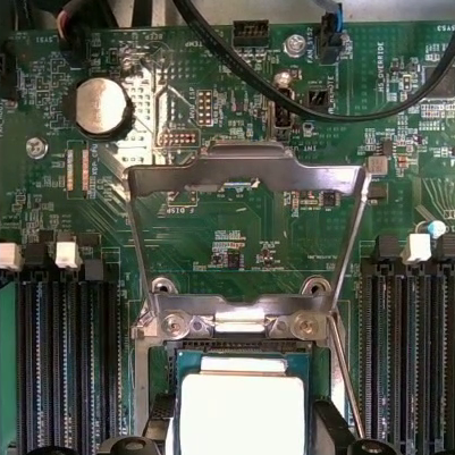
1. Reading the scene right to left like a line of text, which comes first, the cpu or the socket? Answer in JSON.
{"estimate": "the cpu"}
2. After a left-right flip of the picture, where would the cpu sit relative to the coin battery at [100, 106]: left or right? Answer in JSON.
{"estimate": "left"}
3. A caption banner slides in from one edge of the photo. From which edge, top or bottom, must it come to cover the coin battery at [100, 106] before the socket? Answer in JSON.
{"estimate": "top"}
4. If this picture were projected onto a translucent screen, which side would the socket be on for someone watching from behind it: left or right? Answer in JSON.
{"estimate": "right"}
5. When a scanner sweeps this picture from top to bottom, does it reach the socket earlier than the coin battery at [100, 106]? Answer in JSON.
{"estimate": "no"}
